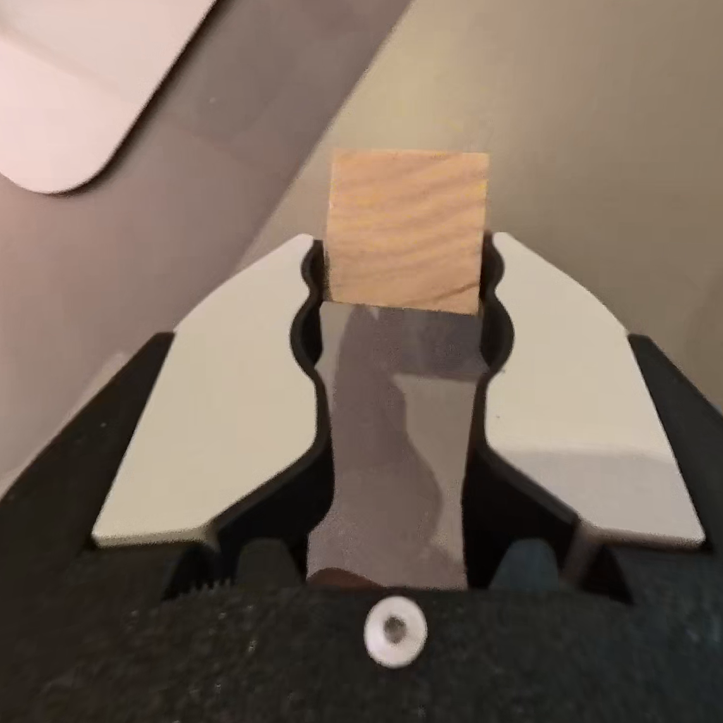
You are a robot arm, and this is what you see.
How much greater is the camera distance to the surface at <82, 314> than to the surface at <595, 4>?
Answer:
About 2.1 inches
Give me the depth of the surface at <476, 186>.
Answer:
About 4.5 inches
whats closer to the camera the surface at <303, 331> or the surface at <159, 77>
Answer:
The surface at <303, 331>
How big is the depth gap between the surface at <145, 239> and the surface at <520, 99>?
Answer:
About 1.4 inches
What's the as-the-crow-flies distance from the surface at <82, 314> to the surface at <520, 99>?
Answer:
About 7.3 inches
